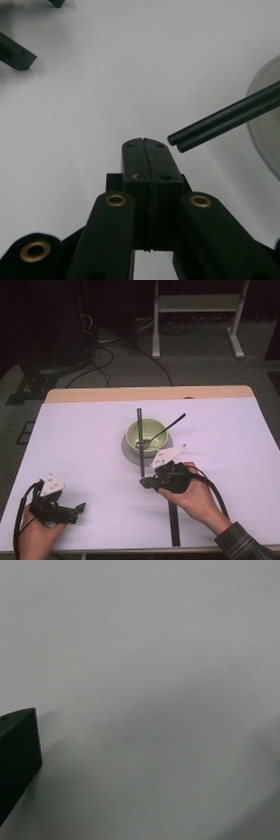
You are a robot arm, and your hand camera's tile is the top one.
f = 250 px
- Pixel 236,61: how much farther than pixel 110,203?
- Roughly 15.2 cm.
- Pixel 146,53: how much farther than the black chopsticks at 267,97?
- Roughly 12.2 cm.
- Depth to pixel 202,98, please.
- 20.3 cm or so.
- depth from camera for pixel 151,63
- Close to 22.3 cm.
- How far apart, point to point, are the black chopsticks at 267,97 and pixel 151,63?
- I get 13.2 cm.
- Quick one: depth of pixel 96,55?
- The depth is 23.0 cm.
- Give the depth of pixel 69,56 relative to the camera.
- Pixel 69,56 sits about 23.0 cm away.
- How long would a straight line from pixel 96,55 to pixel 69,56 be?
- About 2.5 cm apart.
